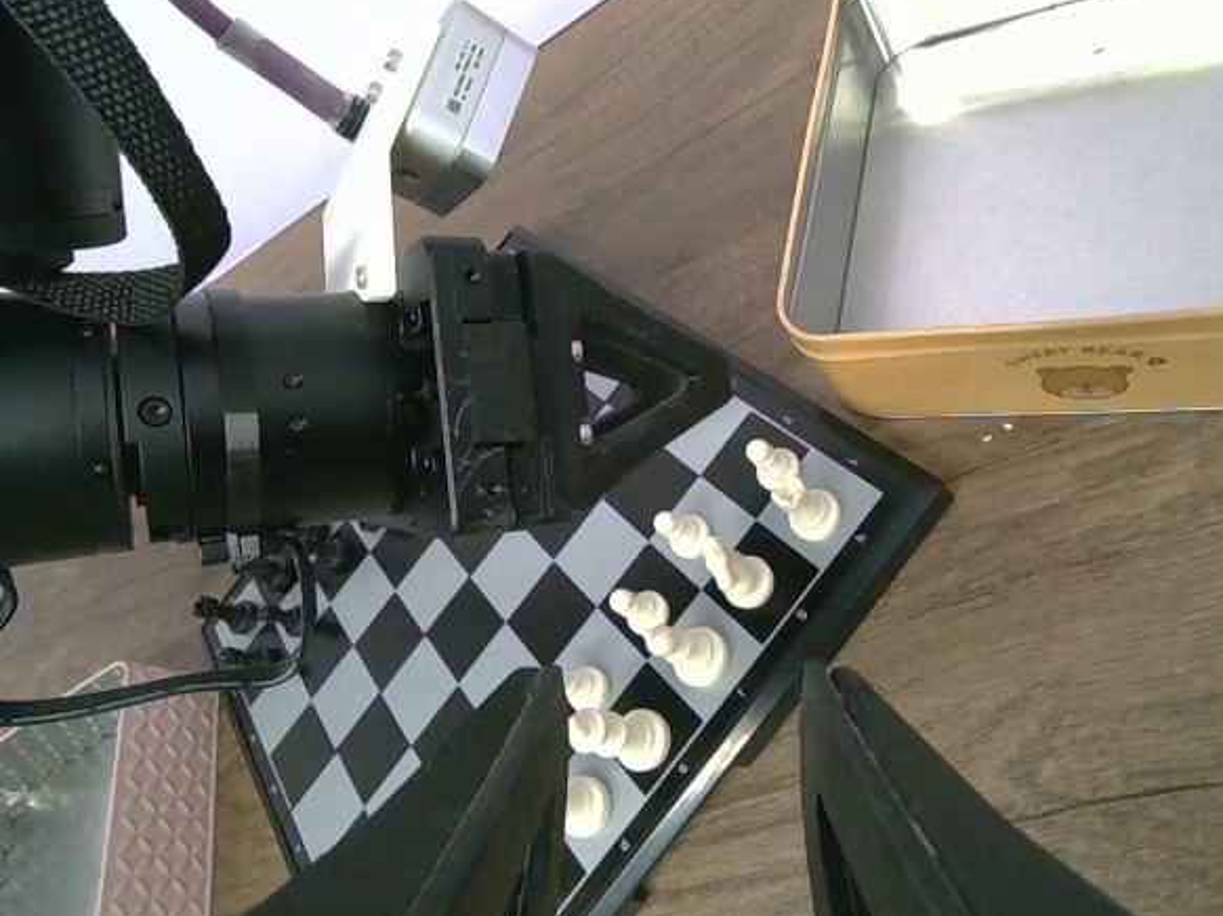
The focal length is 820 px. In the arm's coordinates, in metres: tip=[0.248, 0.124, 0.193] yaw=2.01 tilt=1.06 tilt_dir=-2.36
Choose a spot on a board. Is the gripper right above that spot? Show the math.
Board: at (427, 622)
Where the gripper would land: (1014, 822)
Error right in the image ≈ -0.221 m
Error up in the image ≈ 0.084 m
Image right, in the arm's axes = (cos(yaw), sin(yaw)) = (cos(2.01), sin(2.01)) = (-0.425, 0.905)
Image up, in the arm's axes = (-sin(yaw), cos(yaw)) = (-0.905, -0.425)
Move = error right · image right + error up · image up = -0.221 · (-0.425, 0.905) + 0.084 · (-0.905, -0.425) = (0.018, -0.236) m
Target = tip + move = (0.248, 0.124) + (0.018, -0.236) = (0.266, -0.112) m
Length of the move = √(0.018² + (-0.236)²) = 0.237 m
Lined up (within 0.02 m)? 0.237 ≥ 0.02, so no
